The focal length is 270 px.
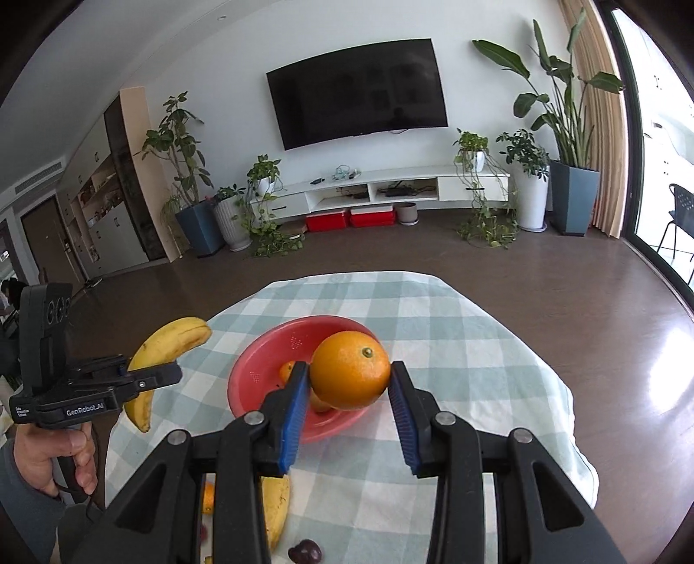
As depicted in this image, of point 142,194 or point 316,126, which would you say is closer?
point 316,126

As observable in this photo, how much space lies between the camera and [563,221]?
1463mm

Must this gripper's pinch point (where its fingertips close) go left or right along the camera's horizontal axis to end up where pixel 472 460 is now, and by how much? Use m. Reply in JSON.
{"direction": "right", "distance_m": 0.033}

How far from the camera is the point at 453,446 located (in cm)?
6.5

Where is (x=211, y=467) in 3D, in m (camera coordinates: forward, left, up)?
(0.062, 0.042, -0.051)

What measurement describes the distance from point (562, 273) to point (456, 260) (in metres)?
0.682

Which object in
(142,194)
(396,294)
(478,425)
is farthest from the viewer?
(142,194)

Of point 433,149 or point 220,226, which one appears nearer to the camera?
point 433,149

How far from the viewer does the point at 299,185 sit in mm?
2081

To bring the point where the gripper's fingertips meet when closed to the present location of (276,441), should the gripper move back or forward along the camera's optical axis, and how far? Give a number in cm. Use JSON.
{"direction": "back", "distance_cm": 5.8}

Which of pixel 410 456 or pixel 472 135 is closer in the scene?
pixel 410 456

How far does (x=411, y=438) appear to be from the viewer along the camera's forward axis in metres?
0.076

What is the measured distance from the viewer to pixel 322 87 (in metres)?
1.574

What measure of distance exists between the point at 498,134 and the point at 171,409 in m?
2.365

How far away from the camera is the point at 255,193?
78.87 inches

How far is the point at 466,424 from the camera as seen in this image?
0.073 meters

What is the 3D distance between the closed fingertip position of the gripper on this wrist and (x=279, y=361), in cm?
27.0

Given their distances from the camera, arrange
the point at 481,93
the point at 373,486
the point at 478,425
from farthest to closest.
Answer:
the point at 481,93
the point at 478,425
the point at 373,486

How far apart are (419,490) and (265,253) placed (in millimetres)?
2090

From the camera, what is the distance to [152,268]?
270.9 cm

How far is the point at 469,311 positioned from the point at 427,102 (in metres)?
1.895

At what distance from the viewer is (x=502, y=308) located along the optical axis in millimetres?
1098

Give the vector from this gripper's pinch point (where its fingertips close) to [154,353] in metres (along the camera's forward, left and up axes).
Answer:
(0.047, 0.163, -0.007)

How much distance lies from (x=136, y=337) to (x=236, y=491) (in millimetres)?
2162

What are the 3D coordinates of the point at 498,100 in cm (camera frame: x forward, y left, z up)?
(133.3, -113.6, 152.6)

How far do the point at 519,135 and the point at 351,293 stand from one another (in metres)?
1.898

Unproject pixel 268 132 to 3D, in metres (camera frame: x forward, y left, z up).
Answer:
(1.896, 0.693, 1.471)
